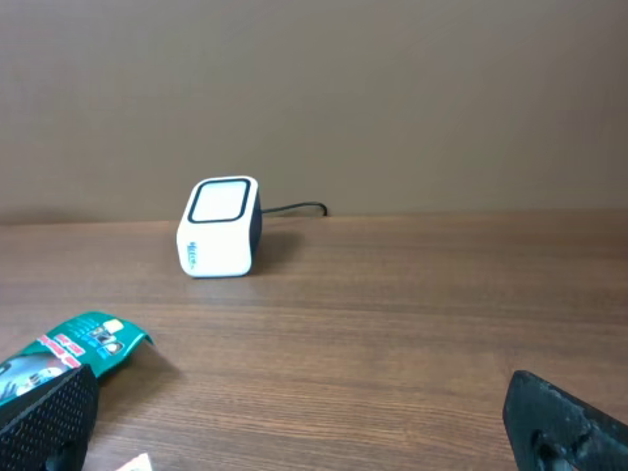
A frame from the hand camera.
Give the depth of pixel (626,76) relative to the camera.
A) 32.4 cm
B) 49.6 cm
B
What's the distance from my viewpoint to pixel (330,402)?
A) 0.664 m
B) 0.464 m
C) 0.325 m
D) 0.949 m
C
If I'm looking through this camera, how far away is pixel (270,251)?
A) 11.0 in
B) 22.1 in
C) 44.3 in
B
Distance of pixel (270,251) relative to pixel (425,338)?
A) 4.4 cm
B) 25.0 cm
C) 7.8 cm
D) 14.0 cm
B
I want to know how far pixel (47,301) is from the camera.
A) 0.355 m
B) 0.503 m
B
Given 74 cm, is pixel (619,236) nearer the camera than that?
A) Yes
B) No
A
